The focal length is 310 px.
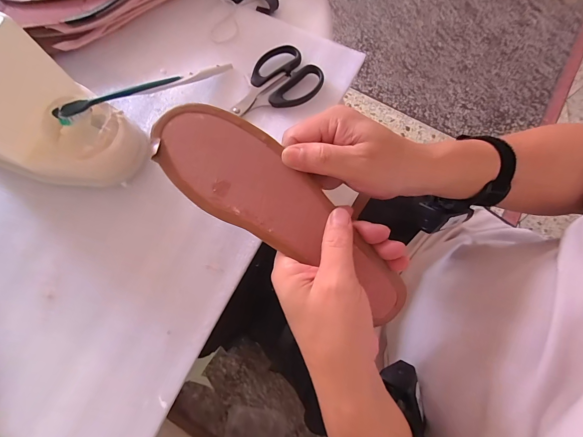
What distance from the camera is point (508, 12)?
1.283 m

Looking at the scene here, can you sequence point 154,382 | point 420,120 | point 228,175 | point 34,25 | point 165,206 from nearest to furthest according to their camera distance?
point 228,175
point 154,382
point 165,206
point 34,25
point 420,120

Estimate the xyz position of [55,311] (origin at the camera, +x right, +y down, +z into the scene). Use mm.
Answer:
(-216, 85, 281)

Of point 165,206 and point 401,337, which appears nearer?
point 165,206

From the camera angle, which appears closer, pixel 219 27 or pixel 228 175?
pixel 228 175

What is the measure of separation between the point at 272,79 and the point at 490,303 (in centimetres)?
32.4

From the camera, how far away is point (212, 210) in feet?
0.776

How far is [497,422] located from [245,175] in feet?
0.906

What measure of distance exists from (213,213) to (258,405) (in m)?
0.830

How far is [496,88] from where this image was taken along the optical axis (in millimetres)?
1189

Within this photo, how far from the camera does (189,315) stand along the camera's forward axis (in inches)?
10.95

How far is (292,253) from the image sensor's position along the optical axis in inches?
9.36

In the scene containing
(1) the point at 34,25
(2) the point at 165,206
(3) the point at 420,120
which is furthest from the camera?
(3) the point at 420,120

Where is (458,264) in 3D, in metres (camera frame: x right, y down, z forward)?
(0.183, 0.051, 0.337)

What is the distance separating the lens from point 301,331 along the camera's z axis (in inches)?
8.54

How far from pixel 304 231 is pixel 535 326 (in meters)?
0.213

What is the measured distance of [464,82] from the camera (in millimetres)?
1195

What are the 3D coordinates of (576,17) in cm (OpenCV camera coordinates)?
(121.3, -85.8, 128.8)

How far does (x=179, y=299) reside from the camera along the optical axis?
0.927 ft

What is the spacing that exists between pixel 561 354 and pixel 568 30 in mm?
1659

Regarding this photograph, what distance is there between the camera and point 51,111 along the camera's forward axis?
28.0cm

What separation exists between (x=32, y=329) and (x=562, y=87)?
169.4 centimetres

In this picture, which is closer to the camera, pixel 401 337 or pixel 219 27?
pixel 401 337
